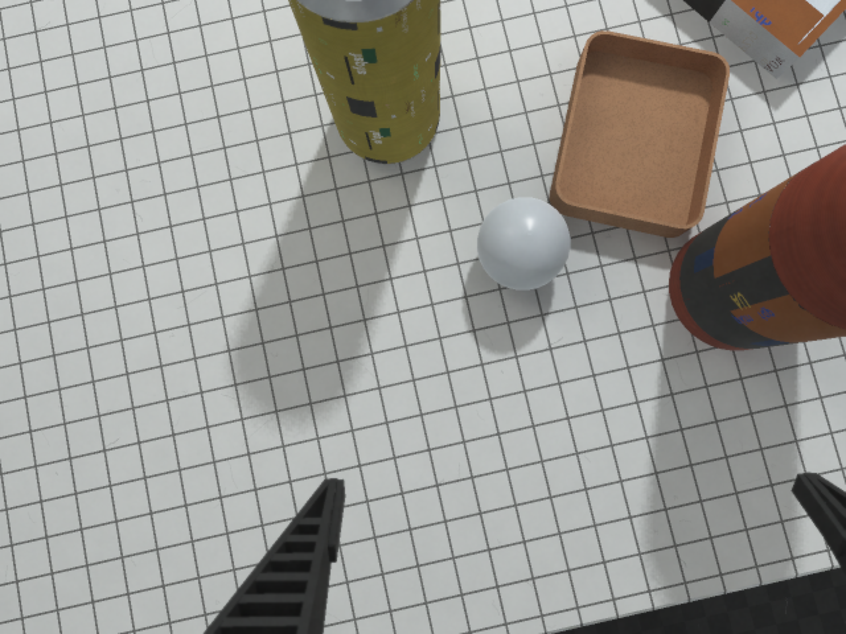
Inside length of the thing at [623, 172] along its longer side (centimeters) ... 8.6
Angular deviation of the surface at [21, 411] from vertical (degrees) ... 90
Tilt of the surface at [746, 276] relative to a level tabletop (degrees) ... 90
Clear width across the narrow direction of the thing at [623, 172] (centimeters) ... 6.7
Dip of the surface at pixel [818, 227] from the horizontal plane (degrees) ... 61
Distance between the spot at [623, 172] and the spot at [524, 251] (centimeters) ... 8.4
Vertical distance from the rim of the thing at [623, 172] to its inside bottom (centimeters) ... 1.6
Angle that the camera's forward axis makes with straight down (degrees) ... 7
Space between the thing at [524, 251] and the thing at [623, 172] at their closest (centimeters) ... 0.8
